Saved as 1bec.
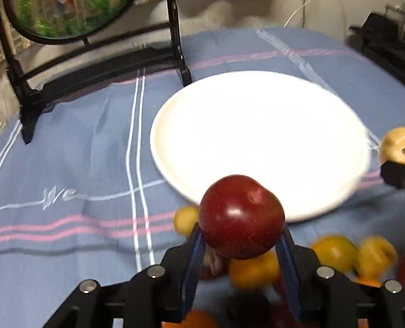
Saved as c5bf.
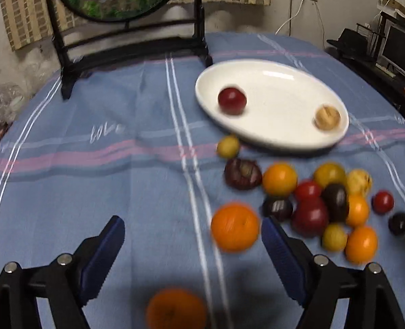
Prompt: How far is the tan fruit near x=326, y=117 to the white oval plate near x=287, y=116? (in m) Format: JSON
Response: {"answer_m": 0.064}

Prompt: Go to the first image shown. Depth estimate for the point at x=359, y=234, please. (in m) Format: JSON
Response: {"answer_m": 0.176}

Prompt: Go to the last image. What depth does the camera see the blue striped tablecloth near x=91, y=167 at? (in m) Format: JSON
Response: {"answer_m": 0.238}

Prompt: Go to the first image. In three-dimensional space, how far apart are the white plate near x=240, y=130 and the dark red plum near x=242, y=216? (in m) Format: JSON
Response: {"answer_m": 0.208}

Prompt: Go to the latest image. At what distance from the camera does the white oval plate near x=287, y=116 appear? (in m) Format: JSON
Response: {"answer_m": 0.300}

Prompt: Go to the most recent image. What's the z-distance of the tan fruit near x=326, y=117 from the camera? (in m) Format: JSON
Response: {"answer_m": 0.265}

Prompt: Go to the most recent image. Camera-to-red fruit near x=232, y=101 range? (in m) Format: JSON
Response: {"answer_m": 0.266}

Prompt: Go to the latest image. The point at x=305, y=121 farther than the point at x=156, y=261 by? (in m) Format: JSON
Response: {"answer_m": 0.125}

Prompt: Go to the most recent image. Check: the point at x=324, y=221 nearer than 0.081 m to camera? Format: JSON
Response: {"answer": false}

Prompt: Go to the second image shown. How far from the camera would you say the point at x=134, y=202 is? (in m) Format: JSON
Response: {"answer_m": 0.207}

